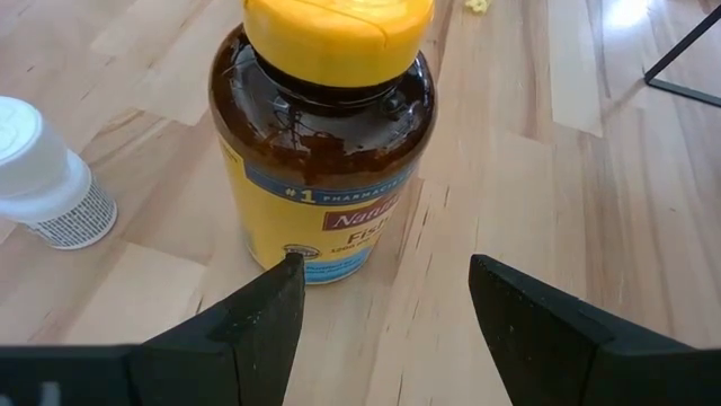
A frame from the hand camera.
If you reflected this image in a mirror held along its bottom edge, would the reflection show the white bottle at <53, 199> to the right or left of the yellow cap at <339, 43>? Return JSON.
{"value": "left"}
Sliding the camera sideways to centre the white bottle at <53, 199>, which way should it move, left or right? Return JSON.
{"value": "left"}
If you cropped rows off the bottom of the photo one at a time, which of the white bottle at <53, 199> or the dark amber bottle at <323, 130> would disappear first? Return JSON.
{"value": "the white bottle"}
If both were the same real size, which would look smaller in the photo: the white bottle at <53, 199> or the dark amber bottle at <323, 130>? Return JSON.
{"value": "the white bottle"}
In a y-up frame laid over the photo, is the y component of the offset vector from the dark amber bottle at <323, 130> toward the yellow cap at <339, 43> negative or positive? Return JSON.
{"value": "positive"}
